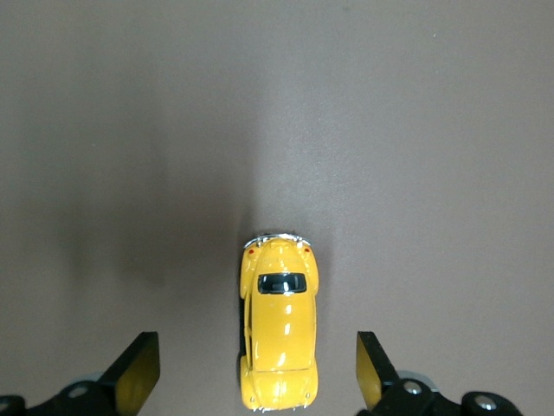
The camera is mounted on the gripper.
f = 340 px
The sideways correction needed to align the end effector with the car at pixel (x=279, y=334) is 10 millimetres to the right.
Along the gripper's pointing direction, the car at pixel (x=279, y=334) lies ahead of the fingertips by 7 millimetres.
